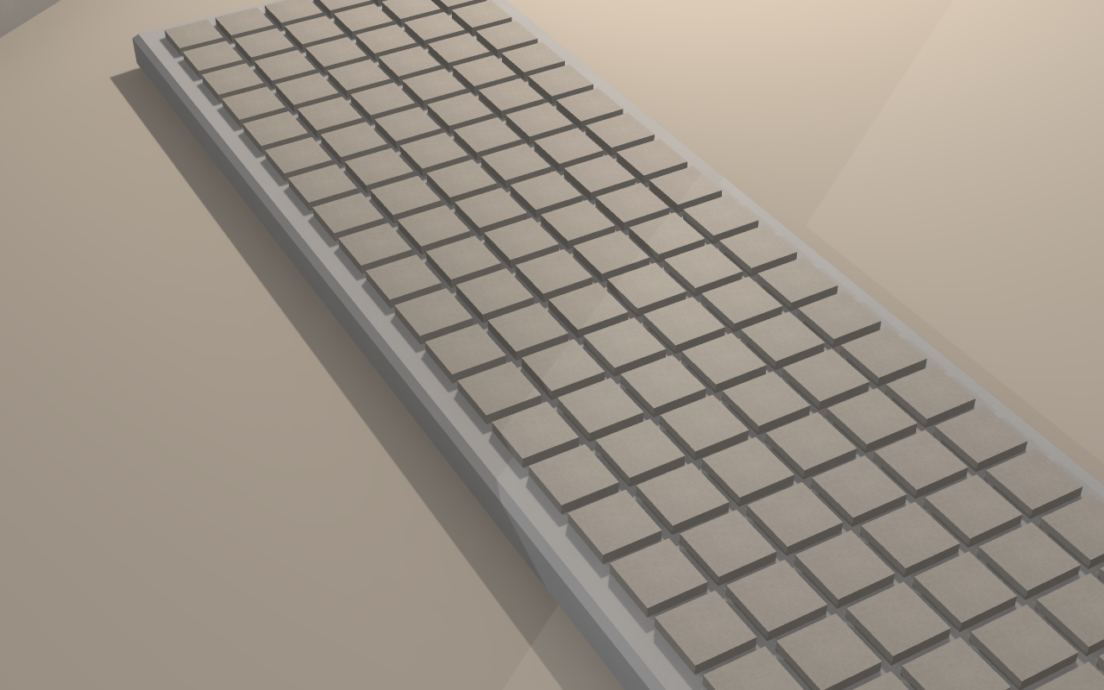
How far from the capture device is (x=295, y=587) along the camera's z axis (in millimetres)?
391

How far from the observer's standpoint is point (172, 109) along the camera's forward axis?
22.31 inches

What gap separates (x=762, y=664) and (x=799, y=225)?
19.6cm

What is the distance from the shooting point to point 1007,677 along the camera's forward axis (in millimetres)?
349

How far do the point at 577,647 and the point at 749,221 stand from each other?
160 mm

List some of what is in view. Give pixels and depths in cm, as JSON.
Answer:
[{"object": "keyboard", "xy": [644, 362], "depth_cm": 43.3}]

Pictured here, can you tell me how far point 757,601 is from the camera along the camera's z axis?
36.3cm

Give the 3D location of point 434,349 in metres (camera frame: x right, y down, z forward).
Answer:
(-0.031, 0.001, 0.435)

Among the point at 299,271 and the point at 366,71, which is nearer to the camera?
the point at 299,271

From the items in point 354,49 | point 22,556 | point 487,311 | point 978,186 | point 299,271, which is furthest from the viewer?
point 354,49

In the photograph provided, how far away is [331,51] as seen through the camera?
1.863 feet

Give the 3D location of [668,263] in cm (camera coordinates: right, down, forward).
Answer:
(3.3, -2.3, 46.6)

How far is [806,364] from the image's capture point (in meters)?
0.429

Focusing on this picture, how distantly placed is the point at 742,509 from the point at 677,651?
49 mm

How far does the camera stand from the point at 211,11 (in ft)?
2.067

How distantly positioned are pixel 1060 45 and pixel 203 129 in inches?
12.25

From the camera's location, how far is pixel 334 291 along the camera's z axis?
465 millimetres

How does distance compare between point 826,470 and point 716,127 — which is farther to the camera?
point 716,127
